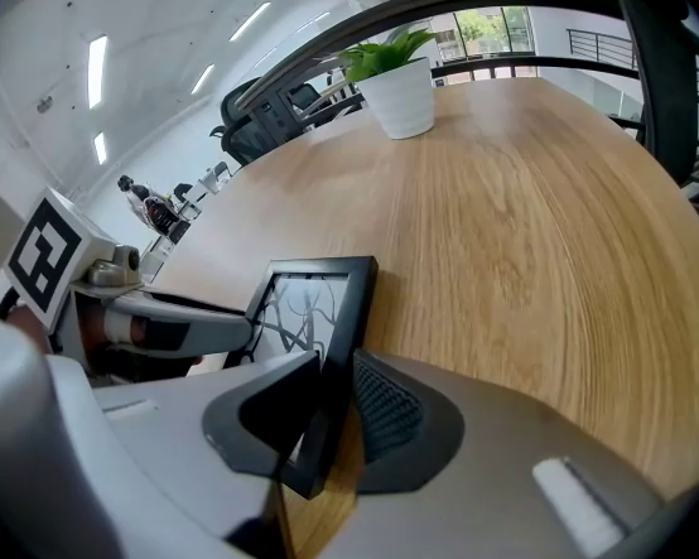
Depth comparison between the spot at (197, 280) and the spot at (468, 239): which is farther?
A. the spot at (468, 239)
B. the spot at (197, 280)
B
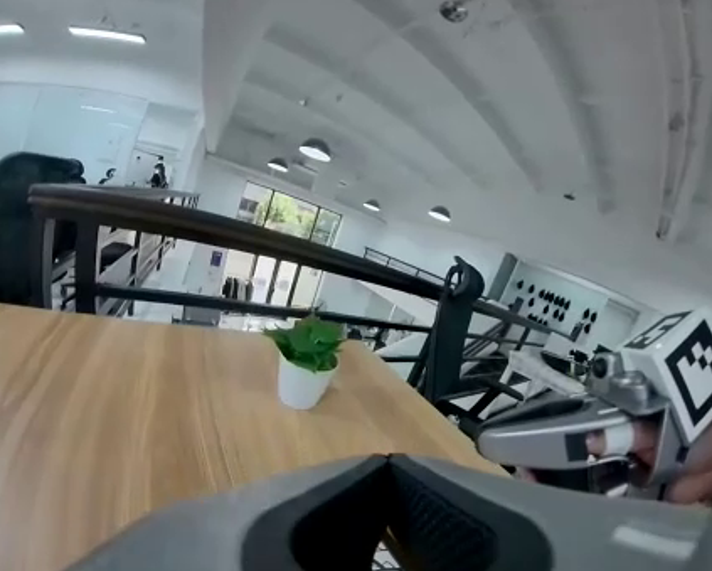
Depth comparison between the spot at (409, 122) and the spot at (387, 251): which is farther?
A. the spot at (387, 251)
B. the spot at (409, 122)
A
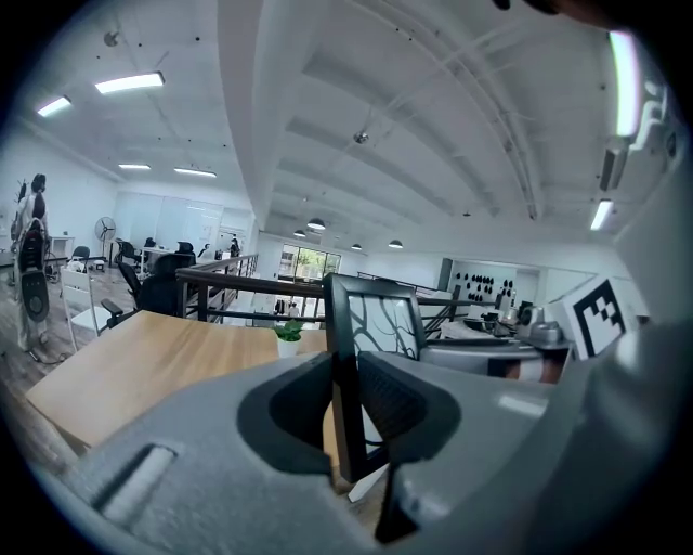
Depth comparison between the spot at (356, 136) and the spot at (421, 173): which is farther?
A. the spot at (421, 173)
B. the spot at (356, 136)
A
